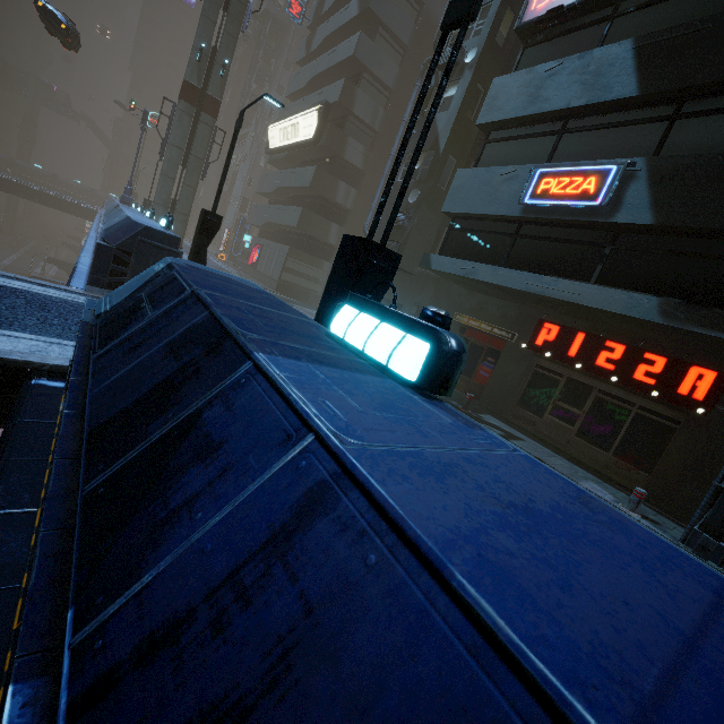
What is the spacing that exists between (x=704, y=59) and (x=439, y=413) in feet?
36.8

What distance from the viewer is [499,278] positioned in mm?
10602

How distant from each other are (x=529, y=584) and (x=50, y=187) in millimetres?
97224

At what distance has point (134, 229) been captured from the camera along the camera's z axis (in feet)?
32.2

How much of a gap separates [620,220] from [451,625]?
34.1 feet

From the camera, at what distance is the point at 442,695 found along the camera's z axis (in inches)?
24.4

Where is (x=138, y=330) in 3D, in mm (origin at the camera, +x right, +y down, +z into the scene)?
(-1685, -235, 2730)

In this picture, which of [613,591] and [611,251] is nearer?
[613,591]

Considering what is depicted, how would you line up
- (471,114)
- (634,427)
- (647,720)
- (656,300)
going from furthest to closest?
(471,114)
(634,427)
(656,300)
(647,720)

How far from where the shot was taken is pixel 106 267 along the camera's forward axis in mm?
9711

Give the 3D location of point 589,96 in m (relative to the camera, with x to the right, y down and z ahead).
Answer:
(5.97, -6.95, 9.48)

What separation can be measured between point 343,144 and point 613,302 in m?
24.6

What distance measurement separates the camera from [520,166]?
10711 mm

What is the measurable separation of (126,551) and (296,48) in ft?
201

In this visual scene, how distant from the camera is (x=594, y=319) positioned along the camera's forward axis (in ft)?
33.8

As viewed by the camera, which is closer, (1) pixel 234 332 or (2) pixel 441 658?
(2) pixel 441 658

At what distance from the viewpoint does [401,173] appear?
1769 centimetres

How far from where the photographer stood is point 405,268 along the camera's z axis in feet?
55.2

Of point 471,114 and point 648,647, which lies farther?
point 471,114

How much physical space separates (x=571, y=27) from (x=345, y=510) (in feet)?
50.0

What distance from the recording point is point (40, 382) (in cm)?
478

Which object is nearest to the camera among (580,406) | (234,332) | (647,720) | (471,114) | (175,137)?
(647,720)

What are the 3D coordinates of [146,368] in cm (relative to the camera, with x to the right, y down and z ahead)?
(-129, 4, 216)
